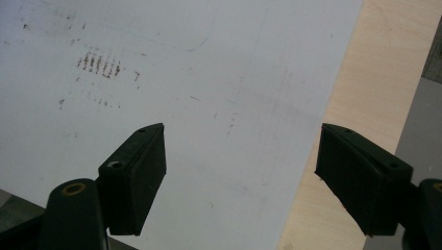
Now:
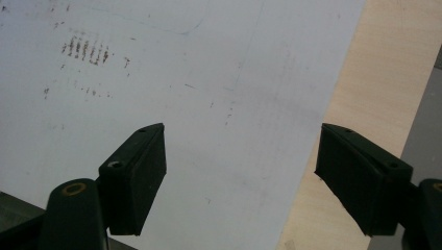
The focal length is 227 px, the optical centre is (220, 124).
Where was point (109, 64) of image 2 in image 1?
[121, 77]
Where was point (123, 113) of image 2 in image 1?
[133, 122]
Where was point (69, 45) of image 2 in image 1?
[84, 60]
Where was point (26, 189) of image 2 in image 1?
[40, 193]
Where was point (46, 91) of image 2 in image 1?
[61, 101]
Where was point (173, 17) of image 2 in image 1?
[180, 35]
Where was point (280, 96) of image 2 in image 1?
[279, 108]
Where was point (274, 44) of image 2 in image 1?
[273, 60]
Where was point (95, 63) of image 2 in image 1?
[107, 76]
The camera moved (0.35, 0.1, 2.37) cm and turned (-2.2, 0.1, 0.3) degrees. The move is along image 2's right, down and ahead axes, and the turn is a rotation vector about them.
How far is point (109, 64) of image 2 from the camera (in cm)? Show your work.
In image 1: (121, 77)
Lens distortion: small
Without the rotation = (121, 77) rotated by (2.2, -0.1, -0.3) degrees = (119, 68)
Disparity in x = 119 - 109 = 10 px
Pixels from centre = 119 - 220 = -101 px
Depth = (focal length * move right - pixels from centre * move ahead) / disparity = (227 * 0.35 - (-101) * 2.37) / 10 = (79.45 - (-239.37)) / 10 = 318.82 / 10 = 31.9 cm
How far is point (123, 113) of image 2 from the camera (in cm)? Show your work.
In image 1: (133, 122)
Lens distortion: small
Without the rotation = (133, 122) rotated by (2.2, -0.1, -0.3) degrees = (132, 114)
Disparity in x = 132 - 123 = 9 px, too small to triangulate
Depth ~ 31.7 cm
